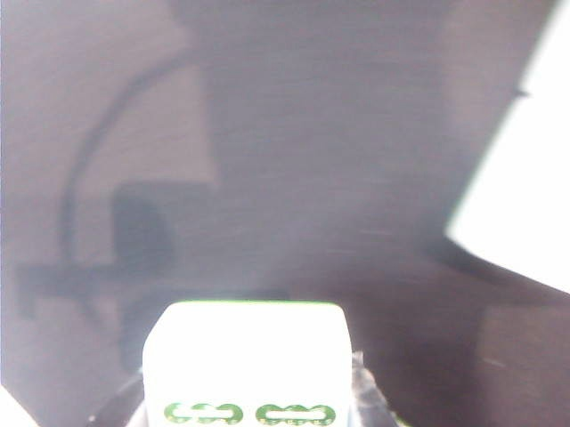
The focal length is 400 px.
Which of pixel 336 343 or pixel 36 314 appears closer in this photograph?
pixel 336 343

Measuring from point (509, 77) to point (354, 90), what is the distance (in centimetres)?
4.3

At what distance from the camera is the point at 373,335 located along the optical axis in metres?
0.129

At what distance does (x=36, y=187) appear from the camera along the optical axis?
123mm

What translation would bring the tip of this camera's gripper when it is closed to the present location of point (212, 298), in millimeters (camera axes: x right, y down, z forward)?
(-16, -11, 33)

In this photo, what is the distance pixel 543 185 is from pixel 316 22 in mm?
80

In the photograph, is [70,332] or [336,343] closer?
[336,343]

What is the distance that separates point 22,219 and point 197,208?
2.13 inches

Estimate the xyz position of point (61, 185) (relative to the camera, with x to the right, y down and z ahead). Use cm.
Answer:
(-7.0, -0.9, 12.3)

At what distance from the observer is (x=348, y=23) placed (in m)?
0.112

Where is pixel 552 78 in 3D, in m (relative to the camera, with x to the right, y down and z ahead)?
(0.072, -0.038, 0.113)

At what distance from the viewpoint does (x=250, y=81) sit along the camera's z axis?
0.115 meters

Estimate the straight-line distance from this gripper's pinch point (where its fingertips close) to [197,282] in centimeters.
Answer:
4.2

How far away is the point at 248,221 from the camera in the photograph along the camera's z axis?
12.3 cm

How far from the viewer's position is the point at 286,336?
0.089 meters

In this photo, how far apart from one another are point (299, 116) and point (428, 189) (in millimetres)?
44

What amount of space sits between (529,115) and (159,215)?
0.366 ft

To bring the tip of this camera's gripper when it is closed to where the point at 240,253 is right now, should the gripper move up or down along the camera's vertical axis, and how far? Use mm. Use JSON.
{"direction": "up", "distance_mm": 26}

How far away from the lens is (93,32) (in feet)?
0.374

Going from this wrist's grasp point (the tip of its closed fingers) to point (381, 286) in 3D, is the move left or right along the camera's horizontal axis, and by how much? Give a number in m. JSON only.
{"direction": "right", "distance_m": 0.037}

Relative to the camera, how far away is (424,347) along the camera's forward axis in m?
0.129

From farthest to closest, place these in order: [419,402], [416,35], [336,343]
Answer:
[419,402] > [416,35] > [336,343]

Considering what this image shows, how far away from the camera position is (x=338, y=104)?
11.6cm

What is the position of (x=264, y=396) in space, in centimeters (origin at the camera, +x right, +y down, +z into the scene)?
(-0.6, 3.9, 8.6)

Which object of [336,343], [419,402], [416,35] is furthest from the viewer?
[419,402]

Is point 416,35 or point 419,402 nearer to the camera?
point 416,35

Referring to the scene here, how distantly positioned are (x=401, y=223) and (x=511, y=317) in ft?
0.152
